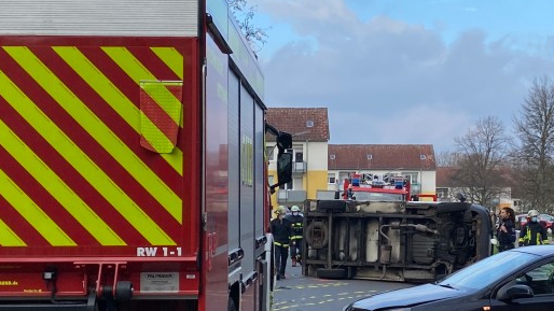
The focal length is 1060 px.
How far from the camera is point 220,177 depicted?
7238 millimetres

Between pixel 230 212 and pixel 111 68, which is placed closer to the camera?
pixel 111 68

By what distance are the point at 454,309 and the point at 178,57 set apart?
465cm

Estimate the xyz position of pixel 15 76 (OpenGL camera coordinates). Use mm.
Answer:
(-1558, 468, -6522)

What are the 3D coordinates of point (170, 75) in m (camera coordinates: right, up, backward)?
(-0.63, 0.48, -6.47)

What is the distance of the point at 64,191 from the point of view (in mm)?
6460

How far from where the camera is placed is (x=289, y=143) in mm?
13293

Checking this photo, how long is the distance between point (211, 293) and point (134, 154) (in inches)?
41.0

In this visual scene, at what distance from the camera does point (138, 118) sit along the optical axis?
648 centimetres

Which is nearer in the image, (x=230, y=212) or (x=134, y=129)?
(x=134, y=129)

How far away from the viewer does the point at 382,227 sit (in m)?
24.2

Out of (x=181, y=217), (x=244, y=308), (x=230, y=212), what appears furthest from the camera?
(x=244, y=308)

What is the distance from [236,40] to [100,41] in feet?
6.50

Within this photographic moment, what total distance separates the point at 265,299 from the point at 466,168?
222 ft

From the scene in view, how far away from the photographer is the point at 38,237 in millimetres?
6423

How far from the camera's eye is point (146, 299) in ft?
20.8

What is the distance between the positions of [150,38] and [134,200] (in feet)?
3.22

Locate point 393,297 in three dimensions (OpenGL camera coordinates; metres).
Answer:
(1.19, -1.45, -10.72)

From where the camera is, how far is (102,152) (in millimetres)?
6489

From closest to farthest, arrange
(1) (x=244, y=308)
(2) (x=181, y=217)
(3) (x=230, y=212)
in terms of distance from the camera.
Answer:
(2) (x=181, y=217) → (3) (x=230, y=212) → (1) (x=244, y=308)

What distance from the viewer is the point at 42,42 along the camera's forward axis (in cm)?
652

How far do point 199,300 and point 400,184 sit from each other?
2431 centimetres
